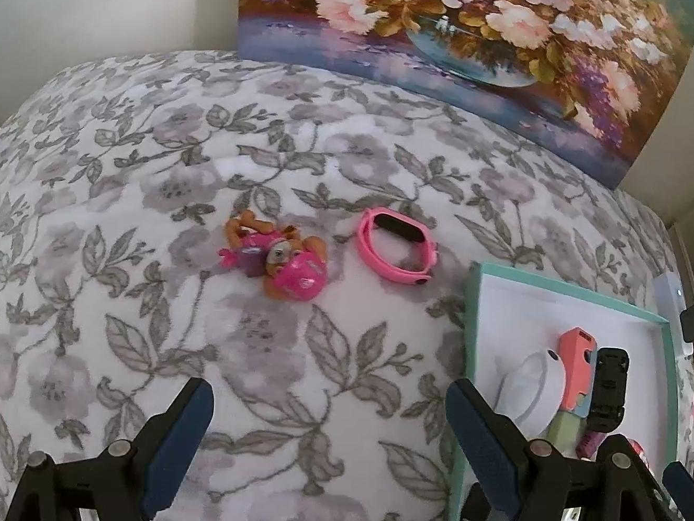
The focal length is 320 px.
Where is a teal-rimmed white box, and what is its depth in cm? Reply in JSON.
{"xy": [510, 302], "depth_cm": 22.5}
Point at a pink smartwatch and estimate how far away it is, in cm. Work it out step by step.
Location: (379, 217)
Opposite edges: (357, 233), (435, 261)
Size in pixels = √((435 - 357)² + (261 - 233)²) = 83 px
Actual size ≈ 6.1 cm
Distance from the camera = focal length · actual size / size in pixels = 320 · 6.1 / 83 = 23.5 cm
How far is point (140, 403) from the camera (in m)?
0.178
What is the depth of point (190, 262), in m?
0.223
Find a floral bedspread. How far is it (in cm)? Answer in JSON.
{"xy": [71, 292], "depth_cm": 20.3}
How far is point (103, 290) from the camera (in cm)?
20.7
